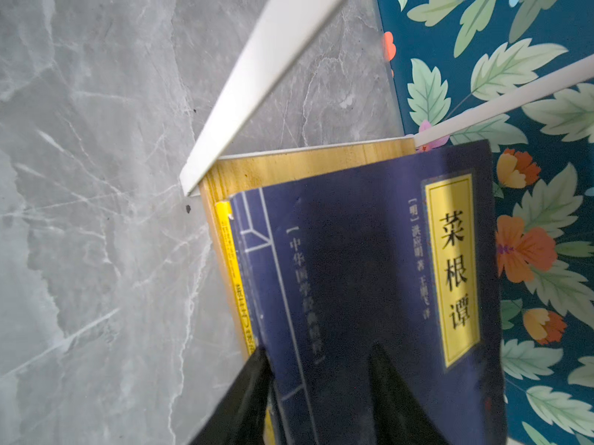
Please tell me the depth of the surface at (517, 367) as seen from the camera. ~27.7 cm
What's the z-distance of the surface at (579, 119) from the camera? ~19.4 cm
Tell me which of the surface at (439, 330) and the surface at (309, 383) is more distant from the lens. The surface at (439, 330)
